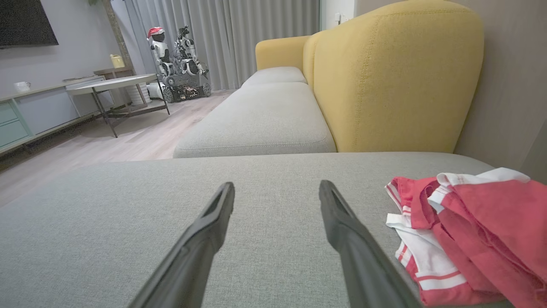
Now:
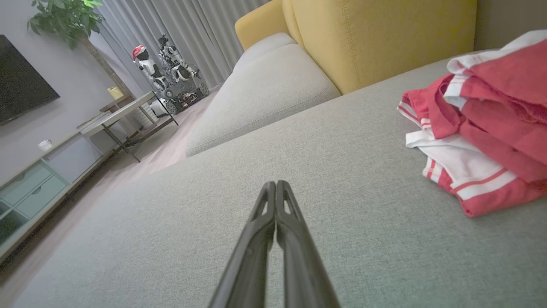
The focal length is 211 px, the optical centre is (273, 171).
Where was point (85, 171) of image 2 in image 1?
[53, 127]
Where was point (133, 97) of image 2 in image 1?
[133, 72]
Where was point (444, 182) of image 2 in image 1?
[410, 268]
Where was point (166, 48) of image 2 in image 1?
[184, 39]
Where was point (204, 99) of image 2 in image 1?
[204, 99]
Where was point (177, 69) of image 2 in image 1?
[187, 62]
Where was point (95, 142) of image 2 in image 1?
[77, 102]
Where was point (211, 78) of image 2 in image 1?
[217, 82]
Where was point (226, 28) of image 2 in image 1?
[247, 42]
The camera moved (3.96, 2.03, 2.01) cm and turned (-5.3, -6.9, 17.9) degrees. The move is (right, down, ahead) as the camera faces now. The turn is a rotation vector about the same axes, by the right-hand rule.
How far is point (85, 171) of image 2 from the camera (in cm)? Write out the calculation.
Match in image 1: (53, 127)
Lens distortion: too large to triangulate
Depth by eye ≈ 207.7 cm
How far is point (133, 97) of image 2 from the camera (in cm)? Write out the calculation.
Match in image 1: (133, 72)
Lens distortion: small
With the camera's turn undone = (133, 72) rotated by (5.3, 6.9, -17.9) degrees = (138, 99)
Parallax in x = 138 − 133 = 5 px, too small to triangulate
Depth by eye ≈ 293.9 cm
